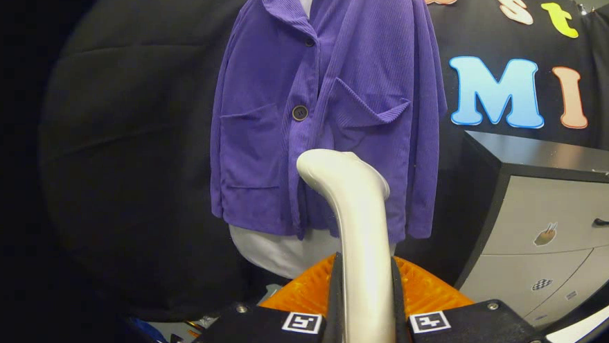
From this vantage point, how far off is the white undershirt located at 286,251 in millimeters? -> 377
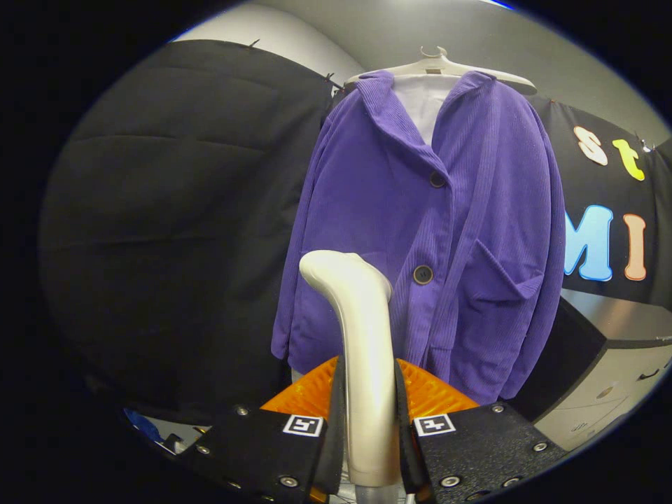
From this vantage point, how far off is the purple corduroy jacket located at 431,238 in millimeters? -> 219
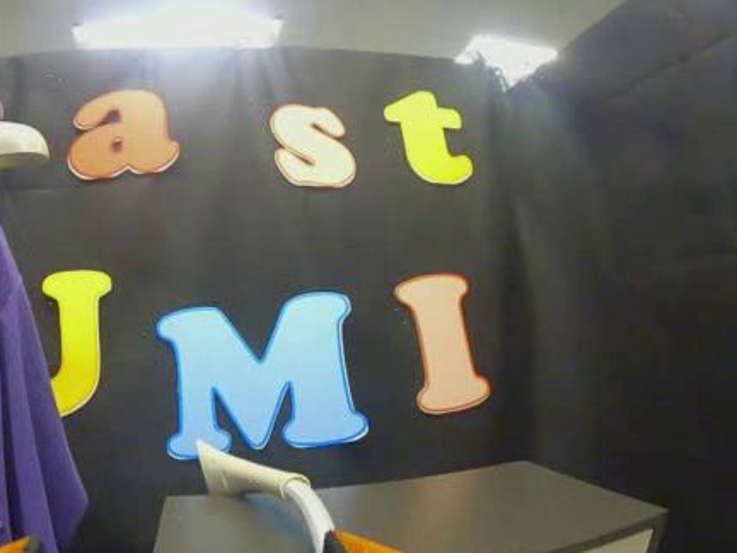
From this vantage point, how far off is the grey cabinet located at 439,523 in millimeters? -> 549
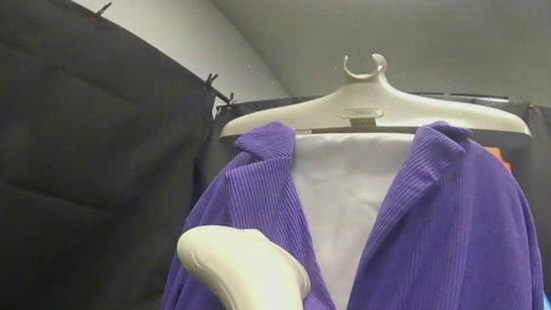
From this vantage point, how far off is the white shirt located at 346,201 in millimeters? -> 285
